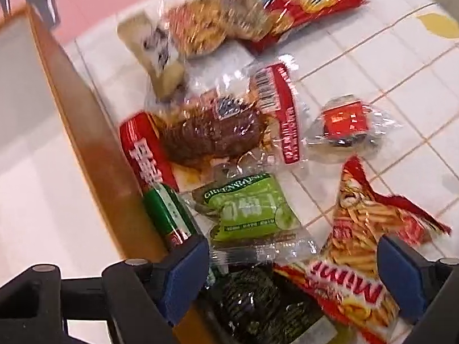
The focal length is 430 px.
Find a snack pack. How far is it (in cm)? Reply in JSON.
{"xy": [342, 277], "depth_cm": 23.5}
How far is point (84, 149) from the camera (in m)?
0.198
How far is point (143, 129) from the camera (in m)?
0.289
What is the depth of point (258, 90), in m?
0.269
